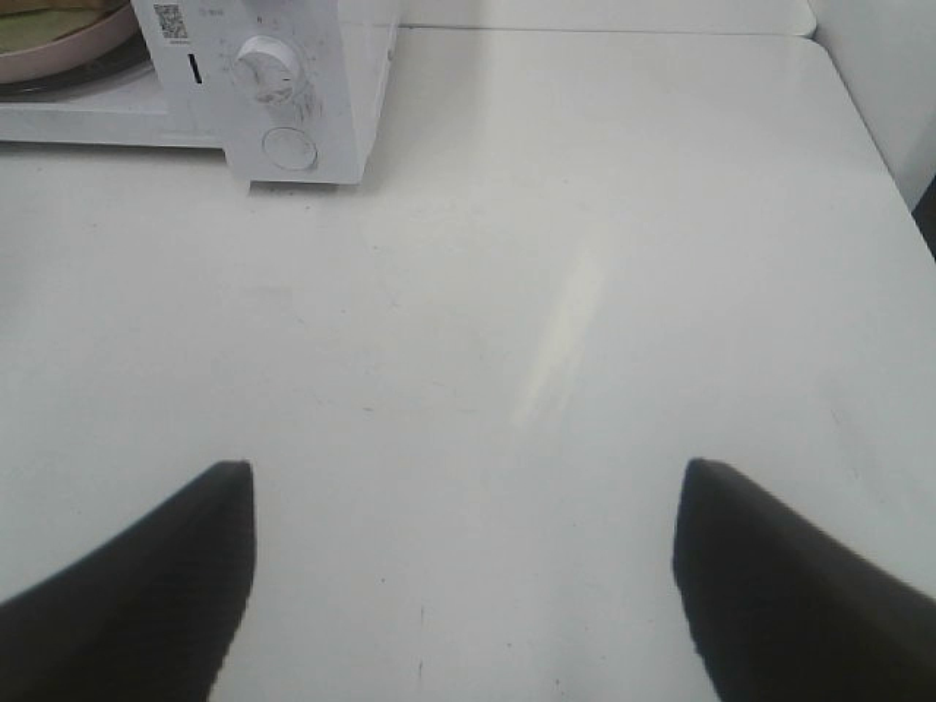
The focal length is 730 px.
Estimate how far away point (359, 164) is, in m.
0.504
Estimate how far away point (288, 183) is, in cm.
54.1
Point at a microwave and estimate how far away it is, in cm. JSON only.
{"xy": [274, 84], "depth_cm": 44.0}
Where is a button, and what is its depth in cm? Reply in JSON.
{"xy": [290, 149], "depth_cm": 49.5}
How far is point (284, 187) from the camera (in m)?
0.539
